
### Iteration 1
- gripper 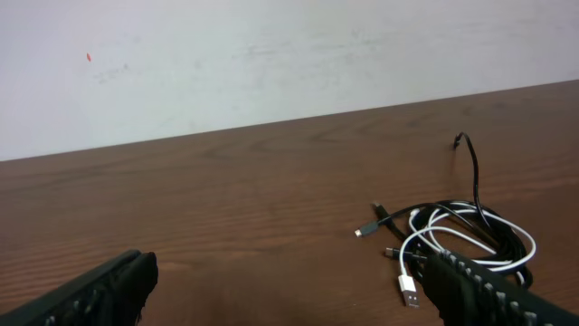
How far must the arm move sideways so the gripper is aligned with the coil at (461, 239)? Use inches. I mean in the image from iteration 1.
It comes to 7.3 inches to the right.


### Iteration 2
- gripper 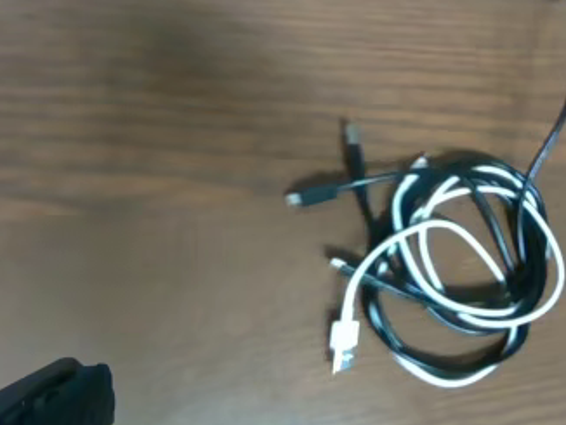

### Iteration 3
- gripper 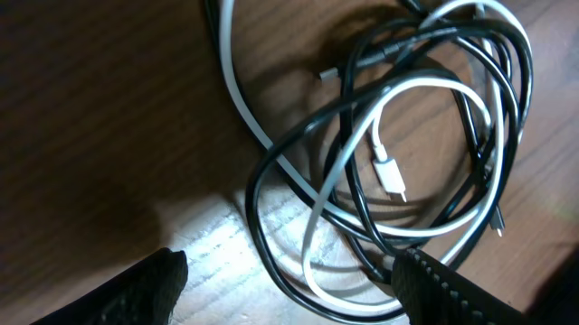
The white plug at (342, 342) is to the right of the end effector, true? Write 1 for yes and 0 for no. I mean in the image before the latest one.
0

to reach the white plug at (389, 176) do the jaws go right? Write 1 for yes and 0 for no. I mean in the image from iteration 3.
1

